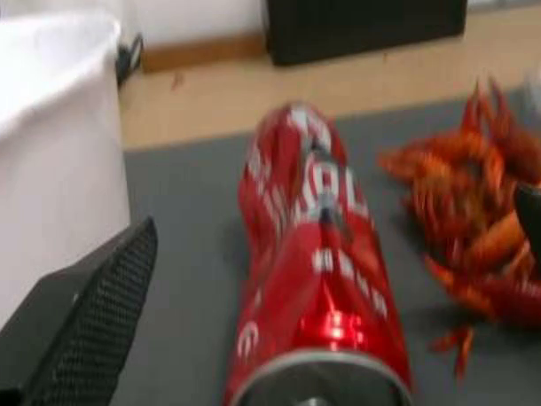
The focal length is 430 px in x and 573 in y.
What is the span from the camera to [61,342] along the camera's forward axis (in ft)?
0.262

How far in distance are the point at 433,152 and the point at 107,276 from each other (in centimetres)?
20.4

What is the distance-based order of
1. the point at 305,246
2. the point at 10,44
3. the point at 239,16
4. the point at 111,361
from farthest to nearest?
the point at 239,16, the point at 10,44, the point at 305,246, the point at 111,361

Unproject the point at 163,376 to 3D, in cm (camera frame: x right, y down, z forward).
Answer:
(-4.5, 5.5, 18.7)

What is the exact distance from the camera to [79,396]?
8.3cm

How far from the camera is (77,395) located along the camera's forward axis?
0.083 m

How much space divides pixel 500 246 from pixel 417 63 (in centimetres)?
28.9

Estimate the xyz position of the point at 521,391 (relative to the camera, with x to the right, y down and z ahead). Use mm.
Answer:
(92, 52, 154)

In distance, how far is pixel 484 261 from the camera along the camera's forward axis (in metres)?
0.182

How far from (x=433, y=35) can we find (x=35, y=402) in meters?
0.492

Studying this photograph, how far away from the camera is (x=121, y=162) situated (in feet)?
0.757

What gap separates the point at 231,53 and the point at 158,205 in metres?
0.275

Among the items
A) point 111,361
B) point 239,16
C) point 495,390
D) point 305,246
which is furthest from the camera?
point 239,16

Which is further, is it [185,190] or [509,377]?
[185,190]

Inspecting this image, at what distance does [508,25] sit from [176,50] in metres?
0.398

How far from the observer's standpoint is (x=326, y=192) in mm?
146

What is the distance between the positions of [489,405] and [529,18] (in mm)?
471

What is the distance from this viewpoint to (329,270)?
121mm

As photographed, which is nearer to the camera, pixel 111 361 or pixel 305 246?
pixel 111 361

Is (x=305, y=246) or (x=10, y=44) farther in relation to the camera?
(x=10, y=44)

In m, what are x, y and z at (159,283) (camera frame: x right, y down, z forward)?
(-0.058, 0.032, 0.234)

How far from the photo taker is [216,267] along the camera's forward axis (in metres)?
0.236

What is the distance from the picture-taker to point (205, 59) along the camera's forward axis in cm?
53.0
